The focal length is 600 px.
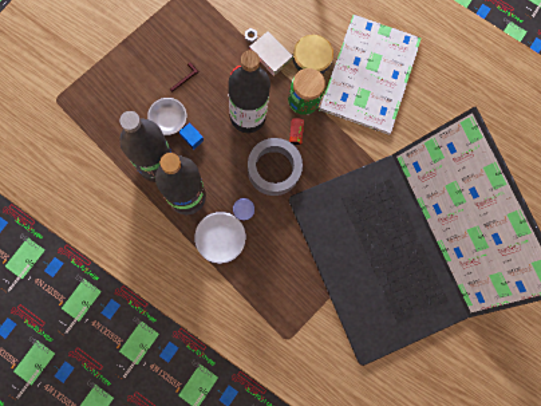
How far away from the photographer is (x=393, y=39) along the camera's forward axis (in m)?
1.269

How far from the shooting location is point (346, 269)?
118.9cm

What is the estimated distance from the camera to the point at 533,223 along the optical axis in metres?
1.033

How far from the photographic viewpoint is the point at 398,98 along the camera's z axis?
4.095 feet

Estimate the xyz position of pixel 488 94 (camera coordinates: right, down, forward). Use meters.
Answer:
(0.470, -0.234, 1.278)

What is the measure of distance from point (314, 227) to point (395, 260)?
174 mm

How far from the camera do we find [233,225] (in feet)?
3.922

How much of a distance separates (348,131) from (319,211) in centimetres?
18.3

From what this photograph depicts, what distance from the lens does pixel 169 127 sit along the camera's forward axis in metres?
1.225

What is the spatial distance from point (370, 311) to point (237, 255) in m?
0.279

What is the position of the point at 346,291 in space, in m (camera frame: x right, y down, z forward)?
(0.148, 0.172, 1.182)

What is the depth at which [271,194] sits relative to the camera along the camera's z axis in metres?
1.211

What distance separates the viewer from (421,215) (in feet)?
3.978
